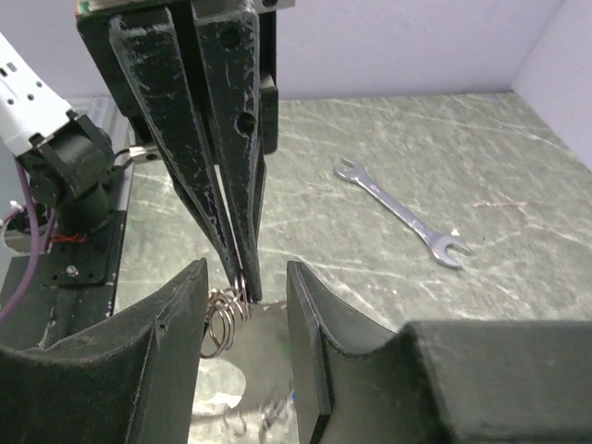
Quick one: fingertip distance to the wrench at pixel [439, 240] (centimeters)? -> 43.5 cm
